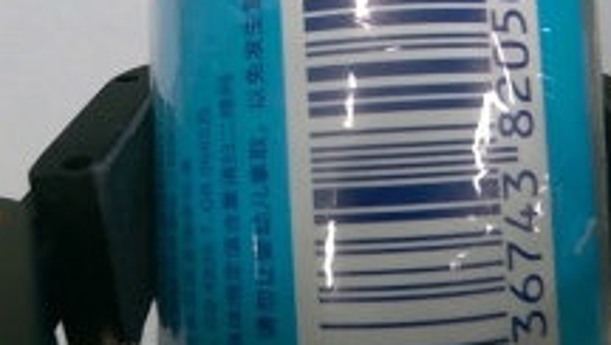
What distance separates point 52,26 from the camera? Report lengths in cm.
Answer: 26.5cm from the camera.
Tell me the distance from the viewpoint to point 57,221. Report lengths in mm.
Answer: Estimated at 77mm.
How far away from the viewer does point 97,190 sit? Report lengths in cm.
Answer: Roughly 7.5cm.
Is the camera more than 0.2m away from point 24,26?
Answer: yes
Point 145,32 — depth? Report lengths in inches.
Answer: Its depth is about 10.6in.
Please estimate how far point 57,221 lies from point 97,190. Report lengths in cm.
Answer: Roughly 0.7cm.
